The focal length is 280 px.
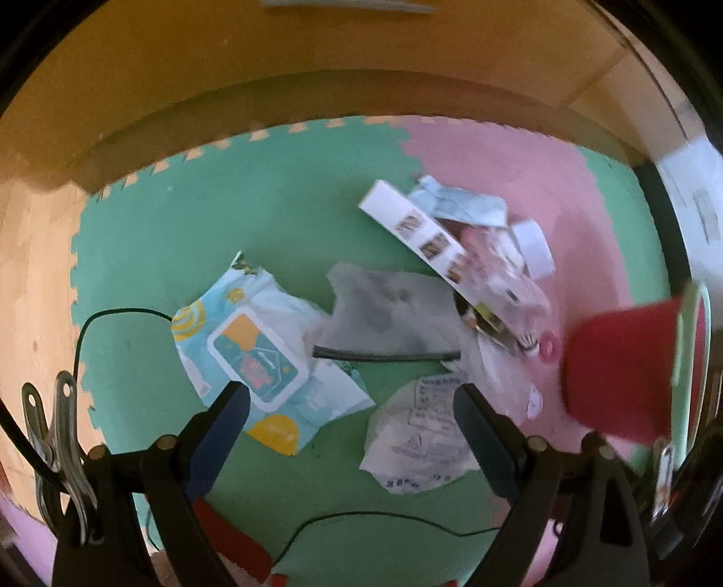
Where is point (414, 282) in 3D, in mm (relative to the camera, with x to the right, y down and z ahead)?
(72, -28, 304)

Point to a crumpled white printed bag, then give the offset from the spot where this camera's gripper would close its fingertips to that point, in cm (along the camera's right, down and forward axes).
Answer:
(420,434), offset (7.4, 9.7, 13.2)

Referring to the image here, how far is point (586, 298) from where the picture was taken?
382mm

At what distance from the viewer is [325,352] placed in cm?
25.8

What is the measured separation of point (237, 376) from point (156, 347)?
13.9 cm

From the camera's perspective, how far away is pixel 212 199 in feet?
1.03

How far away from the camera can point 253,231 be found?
31.5 centimetres

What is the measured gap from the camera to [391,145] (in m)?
0.36

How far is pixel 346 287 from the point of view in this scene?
268 millimetres

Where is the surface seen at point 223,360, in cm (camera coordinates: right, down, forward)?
(-12.2, 5.1, 24.5)

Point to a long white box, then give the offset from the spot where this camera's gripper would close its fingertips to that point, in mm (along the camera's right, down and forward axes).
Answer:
(416,230), offset (70, -116, 148)

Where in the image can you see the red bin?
[624,366]

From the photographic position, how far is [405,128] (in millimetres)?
365

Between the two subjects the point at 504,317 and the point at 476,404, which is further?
the point at 504,317

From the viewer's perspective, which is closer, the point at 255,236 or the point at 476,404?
the point at 476,404

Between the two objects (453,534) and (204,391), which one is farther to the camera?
(453,534)

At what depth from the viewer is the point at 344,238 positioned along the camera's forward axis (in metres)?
0.33

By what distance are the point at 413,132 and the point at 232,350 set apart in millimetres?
400

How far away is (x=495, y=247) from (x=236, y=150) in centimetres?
36.3

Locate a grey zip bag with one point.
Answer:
(389,316)

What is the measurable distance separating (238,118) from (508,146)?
0.46 m
